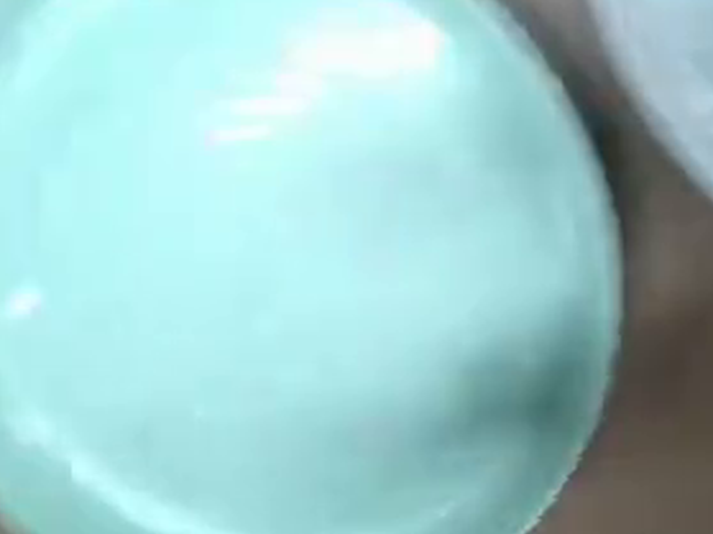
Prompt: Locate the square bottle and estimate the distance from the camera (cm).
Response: No square bottle in view, so I can't say.

Prompt: Next, the distance between the mint green plate located at [251, 254] and point [688, 509]. Reply in plain English.
Response: 13.0 cm or so.

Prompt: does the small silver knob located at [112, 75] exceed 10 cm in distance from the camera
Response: The camera can't see the small silver knob from here.

Prompt: Depth reading at point [126, 208]? Reply in plain English.
Response: It's roughly 26.8 cm from the lens.

Prompt: I want to know how far point [609, 302] is from the camera. Reply in plain English.
Response: 21.9 cm.

